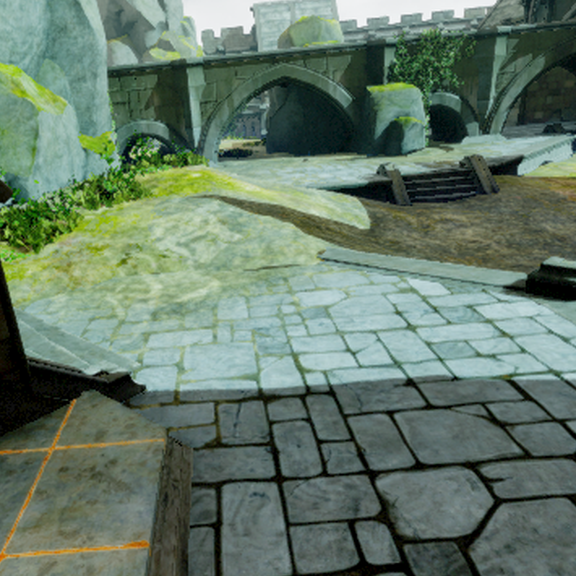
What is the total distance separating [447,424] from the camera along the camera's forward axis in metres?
4.76

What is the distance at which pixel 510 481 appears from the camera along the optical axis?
13.3 ft

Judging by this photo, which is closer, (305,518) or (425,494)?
(305,518)

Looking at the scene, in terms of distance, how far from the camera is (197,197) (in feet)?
41.0

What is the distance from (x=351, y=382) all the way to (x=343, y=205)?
38.1 ft

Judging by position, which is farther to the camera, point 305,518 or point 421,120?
point 421,120

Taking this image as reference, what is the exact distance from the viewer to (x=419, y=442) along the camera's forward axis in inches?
178

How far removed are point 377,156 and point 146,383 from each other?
71.6ft

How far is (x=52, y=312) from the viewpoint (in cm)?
780

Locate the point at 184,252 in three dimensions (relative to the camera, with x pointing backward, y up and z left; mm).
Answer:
(-10045, 683, 2073)

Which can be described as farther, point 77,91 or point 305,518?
point 77,91

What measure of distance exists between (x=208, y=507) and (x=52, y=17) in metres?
15.8

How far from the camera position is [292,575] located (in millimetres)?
3192

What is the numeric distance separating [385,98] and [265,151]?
956cm

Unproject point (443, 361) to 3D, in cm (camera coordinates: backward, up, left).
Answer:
(-589, -81, -165)

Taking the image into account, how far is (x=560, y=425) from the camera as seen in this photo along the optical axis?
4.72 metres

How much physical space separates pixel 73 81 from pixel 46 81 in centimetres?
84

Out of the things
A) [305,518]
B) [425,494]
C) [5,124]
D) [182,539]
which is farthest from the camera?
[5,124]

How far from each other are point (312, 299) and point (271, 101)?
2643cm

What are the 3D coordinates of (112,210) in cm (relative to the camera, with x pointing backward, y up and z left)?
(-1192, 182, 416)

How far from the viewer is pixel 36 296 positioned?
8.45 meters

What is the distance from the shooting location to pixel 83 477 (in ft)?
11.9

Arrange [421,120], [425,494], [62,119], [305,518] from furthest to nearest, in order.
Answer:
[421,120]
[62,119]
[425,494]
[305,518]
